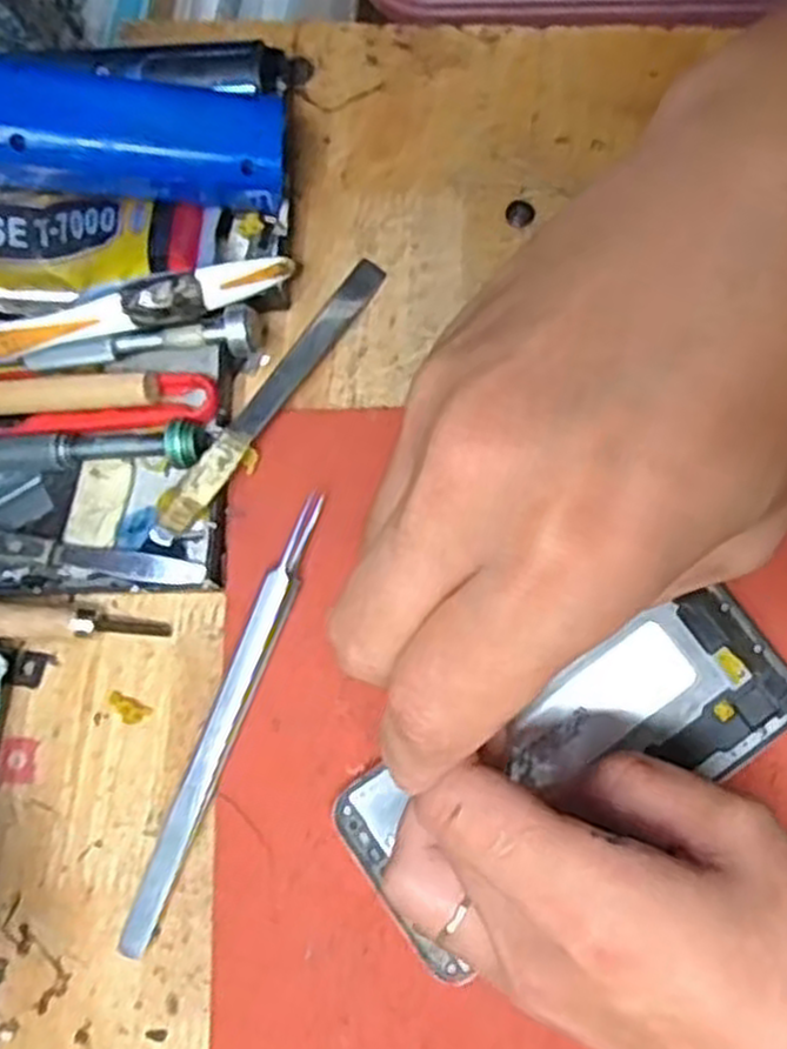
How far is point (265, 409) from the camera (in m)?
0.323
